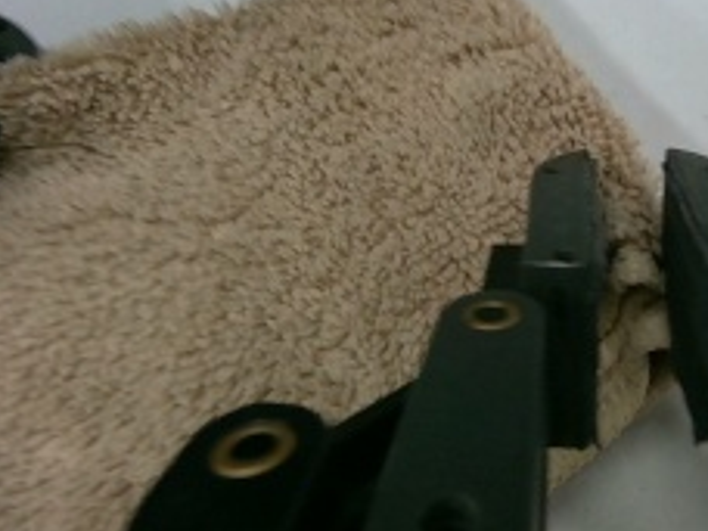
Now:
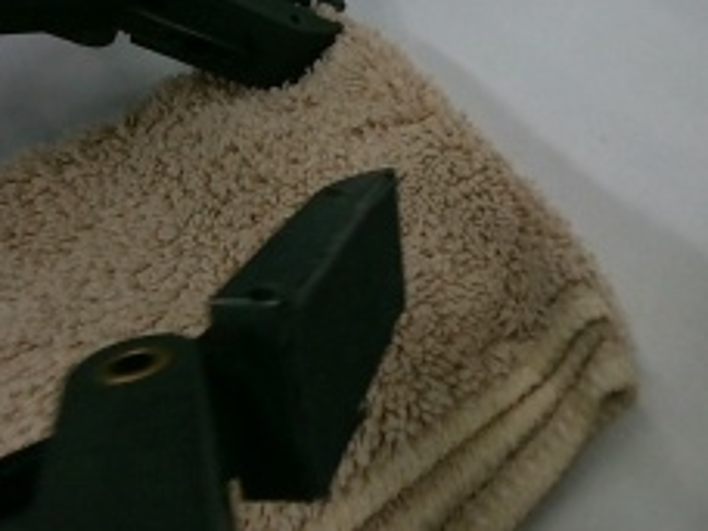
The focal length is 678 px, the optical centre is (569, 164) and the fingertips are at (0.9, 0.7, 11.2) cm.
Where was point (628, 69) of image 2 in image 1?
out of view
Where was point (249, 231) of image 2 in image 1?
[342, 148]
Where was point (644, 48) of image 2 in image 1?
out of view
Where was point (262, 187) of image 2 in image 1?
[360, 110]
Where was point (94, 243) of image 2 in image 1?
[188, 138]
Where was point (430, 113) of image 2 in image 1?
[530, 39]
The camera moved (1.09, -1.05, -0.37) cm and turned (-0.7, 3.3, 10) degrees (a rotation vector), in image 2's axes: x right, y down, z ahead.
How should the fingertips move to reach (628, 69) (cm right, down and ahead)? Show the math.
Match in image 1: out of view, so can't triangulate
Estimated depth ≈ 15.9 cm
Right of the camera = (x - centre x) * depth / focal length = (628 - 569) * 15.9 / 678 = 1.4 cm
Down from the camera = (y - centre y) * depth / focal length = (69 - 164) * 15.9 / 678 = -2.2 cm
Offset = (right, down, depth) - fingertips = (1.4, -2.2, 15.9) - (0.9, 0.7, 11.2) = (0.5, -2.9, 4.7) cm
Is that point where the fingertips would close? no
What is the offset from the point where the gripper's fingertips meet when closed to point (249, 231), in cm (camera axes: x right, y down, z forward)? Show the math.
Match in image 1: (342, 148)
Lens distortion: small
With the camera's turn undone = (342, 148) rotated by (0.7, -3.3, -10) degrees = (298, 183)
Shift in x = 298 - 249 = 49 px
Pixels from centre = 298 - 569 = -271 px
Depth = (focal length * move right - pixels from centre * move ahead) / shift = (678 * 1.09 - (-271) * (-0.37)) / 49 = (739.02 - 100.27) / 49 = 638.75 / 49 = 13.0 cm
Right of the camera = (x - centre x) * depth / focal length = (249 - 569) * 13.0 / 678 = -6.1 cm
Down from the camera = (y - centre y) * depth / focal length = (231 - 164) * 13.0 / 678 = 1.3 cm
Offset = (right, down, depth) - fingertips = (-6.1, 1.3, 13.0) - (0.9, 0.7, 11.2) = (-7.0, 0.6, 1.8) cm
Is that point where the fingertips would close? no
